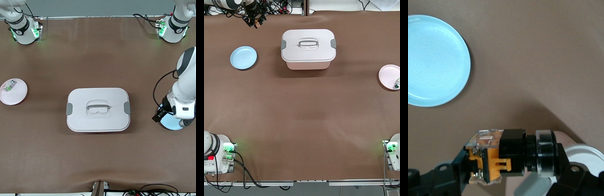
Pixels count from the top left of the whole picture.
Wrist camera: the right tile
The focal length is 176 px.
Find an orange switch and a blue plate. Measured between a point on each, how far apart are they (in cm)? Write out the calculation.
Orange switch: at (496, 156), depth ≈ 12.3 cm
Blue plate: at (422, 60), depth ≈ 36.8 cm
Offset across the image ≈ 22.4 cm
Depth offset = 36.8 − 12.3 = 24.5 cm
Total distance = √(offset across the image² + depth offset²) = √(22.4² + 24.5²) = 33.2 cm
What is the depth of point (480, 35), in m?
0.381
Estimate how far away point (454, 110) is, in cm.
39.7
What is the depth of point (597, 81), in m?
0.432
